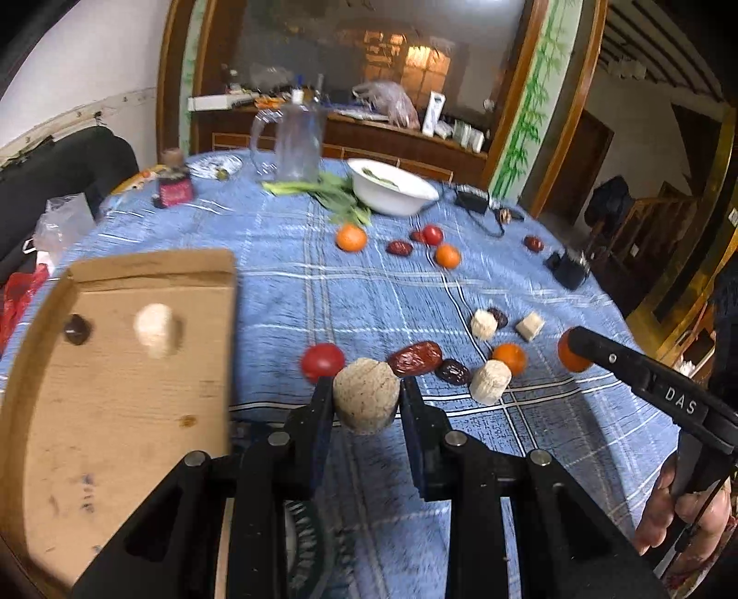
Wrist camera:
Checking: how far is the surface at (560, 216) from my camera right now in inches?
Maybe 149.6 inches.
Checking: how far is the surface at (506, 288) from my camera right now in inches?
Maybe 13.7 inches.
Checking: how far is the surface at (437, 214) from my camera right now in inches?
Maybe 18.6 inches.
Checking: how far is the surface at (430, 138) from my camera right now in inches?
Maybe 32.1 inches.
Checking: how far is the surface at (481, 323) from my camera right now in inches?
Maybe 10.4 inches.
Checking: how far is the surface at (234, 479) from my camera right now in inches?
Maybe 2.5 inches.
